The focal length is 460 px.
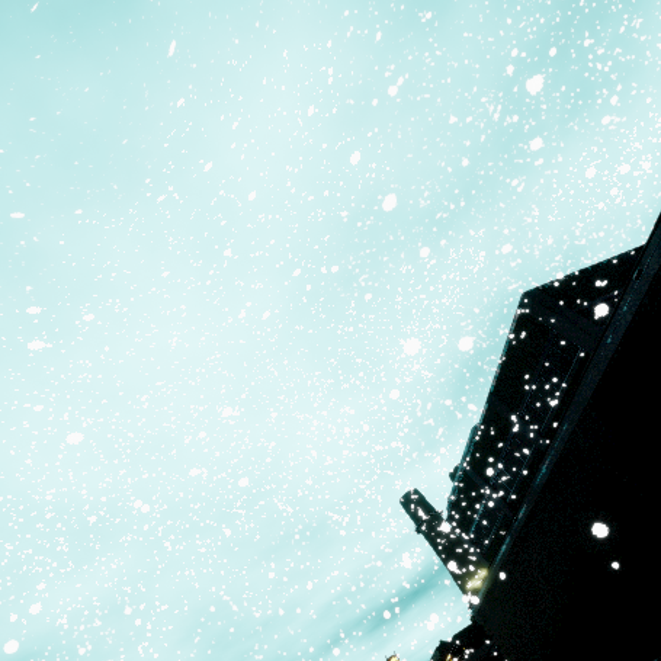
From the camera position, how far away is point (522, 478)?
105ft

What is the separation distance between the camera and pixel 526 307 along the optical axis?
88.7 feet

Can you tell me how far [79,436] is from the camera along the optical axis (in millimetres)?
3621

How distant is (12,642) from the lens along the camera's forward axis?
5330 mm

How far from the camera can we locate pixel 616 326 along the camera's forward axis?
229 inches

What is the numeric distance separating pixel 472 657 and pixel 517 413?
41462 millimetres

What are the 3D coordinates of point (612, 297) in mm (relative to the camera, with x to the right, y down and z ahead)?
(15723, -1702, 27144)

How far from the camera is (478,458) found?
35642 millimetres

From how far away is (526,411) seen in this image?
2999 cm

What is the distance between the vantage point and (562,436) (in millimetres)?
7149

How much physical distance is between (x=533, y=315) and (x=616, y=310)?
73.6 feet

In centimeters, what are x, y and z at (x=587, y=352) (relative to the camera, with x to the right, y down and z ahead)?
(1321, 128, 2478)

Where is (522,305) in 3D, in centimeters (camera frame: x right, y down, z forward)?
(1087, -124, 2729)

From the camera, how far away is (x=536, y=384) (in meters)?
28.6

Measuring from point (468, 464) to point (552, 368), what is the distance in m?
12.9
